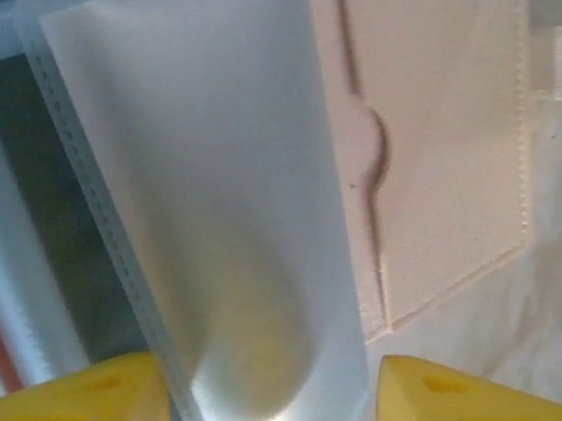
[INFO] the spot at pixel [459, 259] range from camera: 18.0cm
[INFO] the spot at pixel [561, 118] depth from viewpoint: 20.1cm
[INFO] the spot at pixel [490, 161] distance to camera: 17.9cm
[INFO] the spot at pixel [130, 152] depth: 8.9cm
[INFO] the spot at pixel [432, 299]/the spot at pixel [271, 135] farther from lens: the spot at pixel [432, 299]
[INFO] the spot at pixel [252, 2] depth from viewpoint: 10.1cm
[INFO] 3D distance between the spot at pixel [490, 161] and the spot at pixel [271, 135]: 9.8cm
